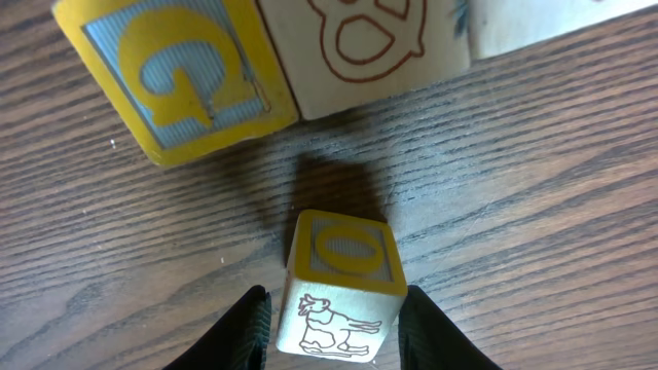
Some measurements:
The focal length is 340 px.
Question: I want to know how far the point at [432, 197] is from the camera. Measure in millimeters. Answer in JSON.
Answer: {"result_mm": 104}

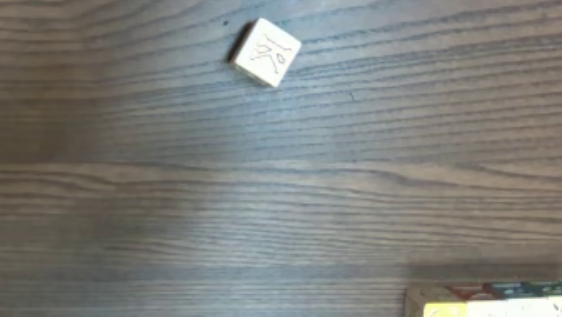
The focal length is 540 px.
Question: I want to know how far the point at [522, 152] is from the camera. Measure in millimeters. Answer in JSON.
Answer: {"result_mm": 393}

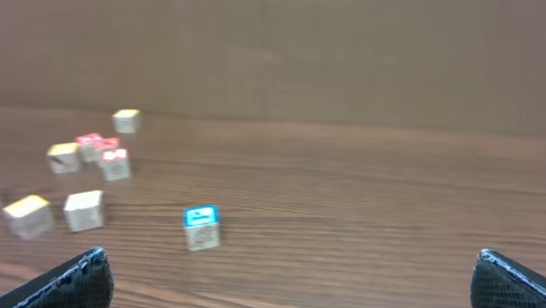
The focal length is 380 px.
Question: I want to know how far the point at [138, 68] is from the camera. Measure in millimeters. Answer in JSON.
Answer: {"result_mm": 673}

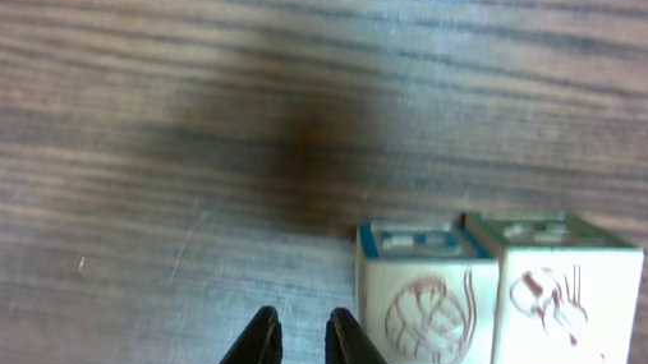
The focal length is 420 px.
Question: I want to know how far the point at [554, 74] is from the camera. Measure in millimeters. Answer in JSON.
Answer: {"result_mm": 112}

